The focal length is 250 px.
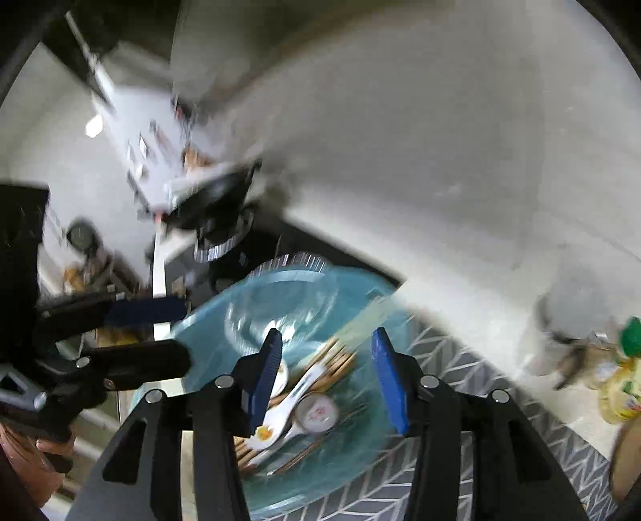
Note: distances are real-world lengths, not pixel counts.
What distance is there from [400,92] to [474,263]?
265 mm

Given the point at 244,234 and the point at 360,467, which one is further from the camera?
the point at 244,234

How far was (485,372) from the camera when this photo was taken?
0.23 meters

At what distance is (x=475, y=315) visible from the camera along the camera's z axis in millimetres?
298

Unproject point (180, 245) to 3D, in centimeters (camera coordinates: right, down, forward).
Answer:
(-55.7, -10.7, 81.4)

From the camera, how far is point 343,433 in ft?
0.78

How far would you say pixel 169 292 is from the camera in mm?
592

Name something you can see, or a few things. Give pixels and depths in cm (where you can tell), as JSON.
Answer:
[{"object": "clear blue glass bowl", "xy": [352, 295]}, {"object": "grey herringbone mat", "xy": [452, 368], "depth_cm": 25.4}]

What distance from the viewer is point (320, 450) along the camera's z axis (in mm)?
227

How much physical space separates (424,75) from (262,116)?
0.50 m

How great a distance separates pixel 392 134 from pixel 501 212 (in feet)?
0.62

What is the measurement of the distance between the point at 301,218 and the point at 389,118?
387mm

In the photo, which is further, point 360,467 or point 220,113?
point 220,113

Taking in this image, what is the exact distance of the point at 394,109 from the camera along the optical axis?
273 millimetres

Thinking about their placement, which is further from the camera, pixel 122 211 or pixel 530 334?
pixel 122 211

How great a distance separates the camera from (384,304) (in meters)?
0.35

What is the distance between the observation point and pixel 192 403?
0.210 feet

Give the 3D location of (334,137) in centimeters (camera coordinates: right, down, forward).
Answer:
(1.4, -25.6, 41.3)
